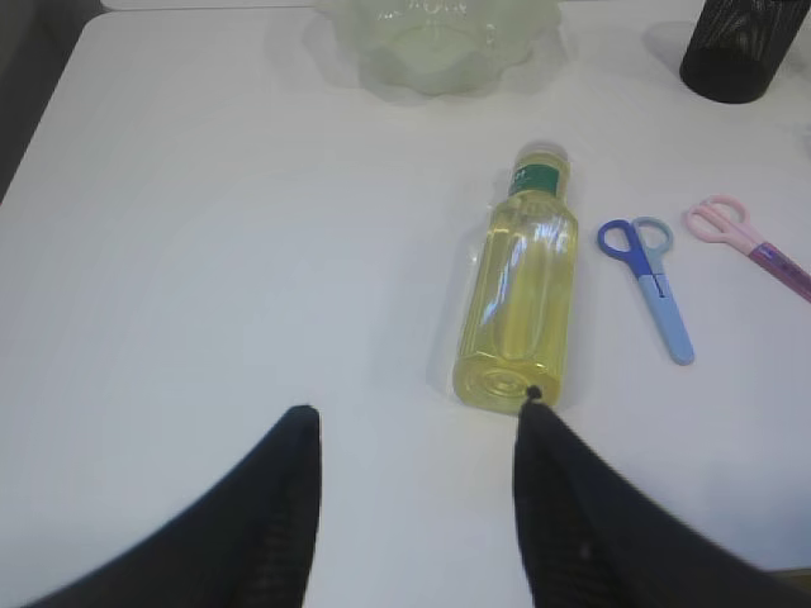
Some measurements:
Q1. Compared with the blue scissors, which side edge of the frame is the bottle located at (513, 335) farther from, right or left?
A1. right

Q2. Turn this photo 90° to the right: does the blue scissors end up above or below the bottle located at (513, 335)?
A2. below

